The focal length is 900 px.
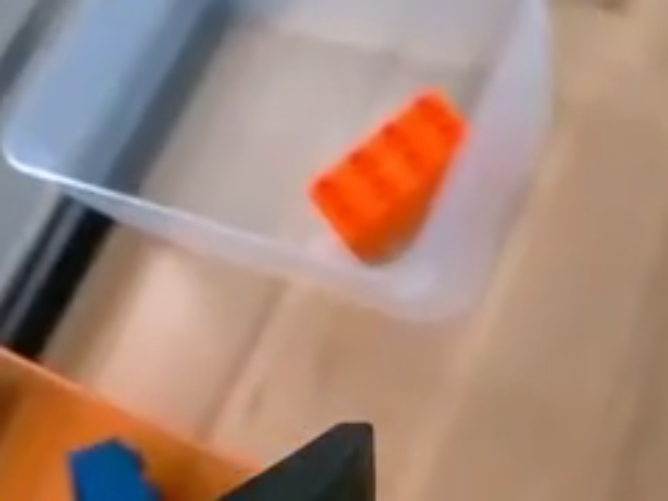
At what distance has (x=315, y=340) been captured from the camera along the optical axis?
0.354m

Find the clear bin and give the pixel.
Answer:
(290,57)

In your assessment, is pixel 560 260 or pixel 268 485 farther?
pixel 560 260

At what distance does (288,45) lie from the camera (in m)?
0.421

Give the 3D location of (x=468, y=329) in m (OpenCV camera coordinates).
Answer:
(0.050, 0.029, 0.329)

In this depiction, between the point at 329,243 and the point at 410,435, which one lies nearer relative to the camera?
the point at 410,435

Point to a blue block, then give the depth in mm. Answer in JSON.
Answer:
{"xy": [115, 499], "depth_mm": 321}

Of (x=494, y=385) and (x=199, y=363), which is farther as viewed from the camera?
(x=199, y=363)

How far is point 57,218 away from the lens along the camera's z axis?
1.367 feet

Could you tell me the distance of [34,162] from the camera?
0.374 metres

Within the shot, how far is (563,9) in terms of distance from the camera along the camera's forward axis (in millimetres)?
371

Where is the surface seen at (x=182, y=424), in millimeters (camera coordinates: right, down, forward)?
(-58, 69, 364)

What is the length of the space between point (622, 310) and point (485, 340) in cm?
5.1

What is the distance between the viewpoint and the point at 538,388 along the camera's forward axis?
30.9cm

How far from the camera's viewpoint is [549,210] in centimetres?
33.5

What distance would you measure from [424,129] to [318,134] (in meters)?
0.063

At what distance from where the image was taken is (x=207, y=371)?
1.211 feet

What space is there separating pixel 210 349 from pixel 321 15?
15.3cm

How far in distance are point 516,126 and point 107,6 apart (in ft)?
0.592

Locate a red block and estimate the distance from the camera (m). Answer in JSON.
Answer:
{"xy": [388, 179], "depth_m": 0.341}
